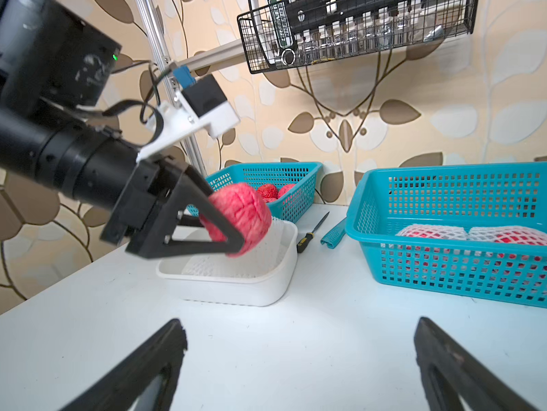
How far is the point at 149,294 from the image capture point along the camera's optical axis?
482 millimetres

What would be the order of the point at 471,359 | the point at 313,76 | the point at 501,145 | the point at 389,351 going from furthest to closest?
the point at 313,76 > the point at 501,145 > the point at 389,351 > the point at 471,359

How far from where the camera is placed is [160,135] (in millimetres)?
220

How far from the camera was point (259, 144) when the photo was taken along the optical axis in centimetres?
73.4

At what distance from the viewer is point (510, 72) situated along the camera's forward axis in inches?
14.07

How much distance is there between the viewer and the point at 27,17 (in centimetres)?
17.0

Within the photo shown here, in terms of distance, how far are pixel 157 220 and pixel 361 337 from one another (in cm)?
27.2

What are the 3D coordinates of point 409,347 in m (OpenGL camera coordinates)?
(0.164, -0.159, -0.265)

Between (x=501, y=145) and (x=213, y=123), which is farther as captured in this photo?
(x=501, y=145)

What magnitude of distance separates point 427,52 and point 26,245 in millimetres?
981

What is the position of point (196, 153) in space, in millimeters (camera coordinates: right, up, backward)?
(-290, 188, -914)

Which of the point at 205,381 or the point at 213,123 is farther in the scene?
the point at 205,381

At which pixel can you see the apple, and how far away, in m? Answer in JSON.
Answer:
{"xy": [242, 216], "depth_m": 0.256}

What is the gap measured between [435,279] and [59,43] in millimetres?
449

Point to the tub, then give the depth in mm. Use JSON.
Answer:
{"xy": [232, 290], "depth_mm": 372}

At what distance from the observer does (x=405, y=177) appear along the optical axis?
0.461m

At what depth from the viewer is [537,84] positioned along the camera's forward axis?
34.4 centimetres

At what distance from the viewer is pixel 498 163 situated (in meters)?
0.387

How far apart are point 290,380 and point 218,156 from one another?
0.725 metres
